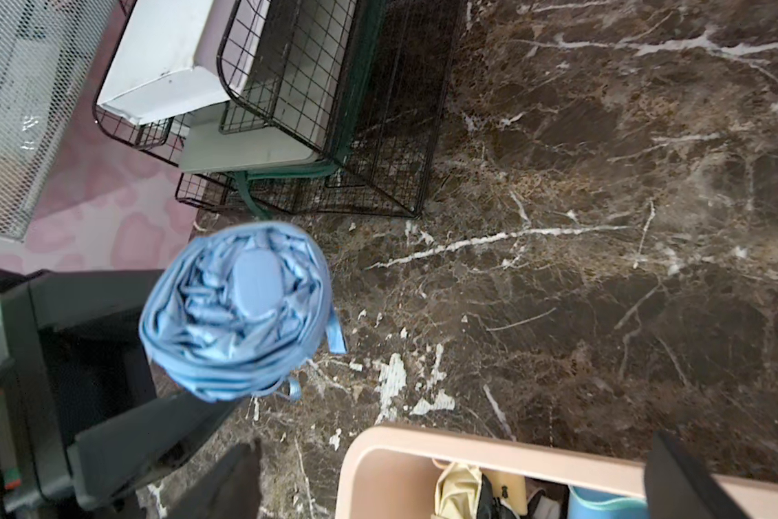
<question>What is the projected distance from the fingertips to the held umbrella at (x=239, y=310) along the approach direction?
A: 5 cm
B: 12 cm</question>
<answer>A</answer>
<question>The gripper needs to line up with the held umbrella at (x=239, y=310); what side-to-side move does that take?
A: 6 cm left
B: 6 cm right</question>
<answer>A</answer>
